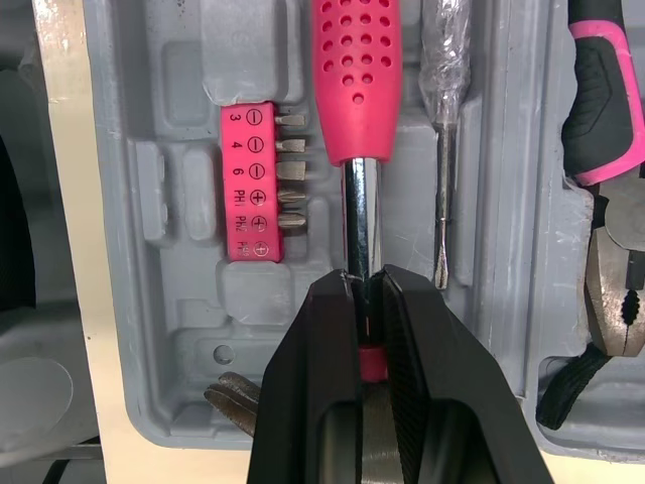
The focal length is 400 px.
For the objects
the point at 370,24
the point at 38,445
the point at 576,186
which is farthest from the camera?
the point at 38,445

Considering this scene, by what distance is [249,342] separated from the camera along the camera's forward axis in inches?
5.31

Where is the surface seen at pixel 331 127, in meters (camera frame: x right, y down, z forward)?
(0.002, -0.028, 0.097)

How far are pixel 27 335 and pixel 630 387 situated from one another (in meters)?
0.289

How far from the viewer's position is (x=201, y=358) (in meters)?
0.137

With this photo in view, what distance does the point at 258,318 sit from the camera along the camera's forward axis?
125mm

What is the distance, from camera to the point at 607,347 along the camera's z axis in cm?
12.1

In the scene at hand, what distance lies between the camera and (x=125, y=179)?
11.9 cm

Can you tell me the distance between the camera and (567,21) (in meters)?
0.106

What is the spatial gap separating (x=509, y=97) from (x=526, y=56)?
0.011 m

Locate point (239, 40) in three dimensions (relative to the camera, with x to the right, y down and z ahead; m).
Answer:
(-0.024, -0.057, 0.111)

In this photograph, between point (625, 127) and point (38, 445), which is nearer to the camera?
point (625, 127)

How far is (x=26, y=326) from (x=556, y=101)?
0.278 metres

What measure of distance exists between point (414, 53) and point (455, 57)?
12 mm

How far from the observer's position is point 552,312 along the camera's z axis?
12.0 centimetres

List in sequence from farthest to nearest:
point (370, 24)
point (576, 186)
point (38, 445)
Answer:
point (38, 445) > point (576, 186) > point (370, 24)

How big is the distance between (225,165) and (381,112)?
50 mm

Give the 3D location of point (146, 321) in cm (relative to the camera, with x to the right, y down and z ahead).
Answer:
(-5.8, 2.6, 12.9)

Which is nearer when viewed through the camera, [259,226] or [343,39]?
[343,39]

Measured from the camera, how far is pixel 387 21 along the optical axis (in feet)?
0.310

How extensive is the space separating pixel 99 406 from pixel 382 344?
12.0 centimetres

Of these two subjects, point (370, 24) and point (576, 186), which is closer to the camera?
point (370, 24)

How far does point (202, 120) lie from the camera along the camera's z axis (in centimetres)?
12.3
